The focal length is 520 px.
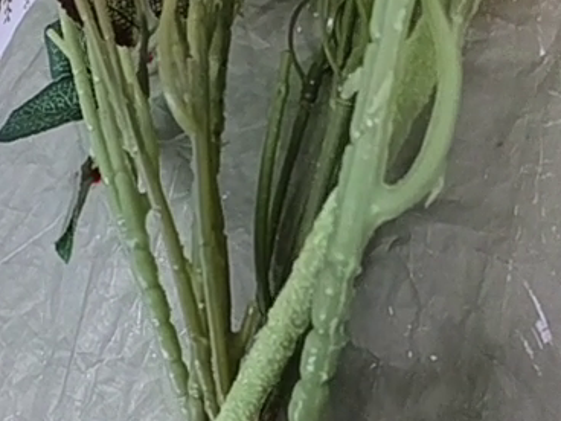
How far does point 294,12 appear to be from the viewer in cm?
12.7

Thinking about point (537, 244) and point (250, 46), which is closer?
point (537, 244)

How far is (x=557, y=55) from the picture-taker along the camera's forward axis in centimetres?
9.2

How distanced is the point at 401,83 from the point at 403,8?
11 millimetres

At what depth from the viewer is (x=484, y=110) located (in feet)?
0.330

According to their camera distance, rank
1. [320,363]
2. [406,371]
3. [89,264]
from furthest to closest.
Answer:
[89,264] > [406,371] > [320,363]

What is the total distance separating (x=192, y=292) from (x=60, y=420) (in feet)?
0.337

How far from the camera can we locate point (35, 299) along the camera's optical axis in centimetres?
18.0

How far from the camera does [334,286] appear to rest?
0.246 feet

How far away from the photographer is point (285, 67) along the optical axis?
0.395 ft

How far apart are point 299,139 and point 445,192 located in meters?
0.035

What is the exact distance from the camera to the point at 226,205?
0.133 m

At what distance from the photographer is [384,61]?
71 mm

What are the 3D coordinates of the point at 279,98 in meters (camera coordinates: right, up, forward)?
(0.000, 0.026, 0.121)

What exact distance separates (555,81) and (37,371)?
190mm

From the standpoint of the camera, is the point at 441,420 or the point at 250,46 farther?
the point at 250,46

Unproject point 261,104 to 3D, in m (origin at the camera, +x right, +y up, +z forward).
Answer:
(-0.005, 0.027, 0.131)

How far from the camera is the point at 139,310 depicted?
150 mm

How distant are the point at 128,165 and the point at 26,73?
11.6 centimetres

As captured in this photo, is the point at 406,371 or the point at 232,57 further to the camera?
the point at 232,57

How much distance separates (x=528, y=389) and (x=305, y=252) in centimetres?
4.7

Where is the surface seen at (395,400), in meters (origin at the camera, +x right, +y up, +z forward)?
(0.023, -0.038, 0.098)

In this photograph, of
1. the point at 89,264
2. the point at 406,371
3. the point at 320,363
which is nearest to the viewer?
the point at 320,363
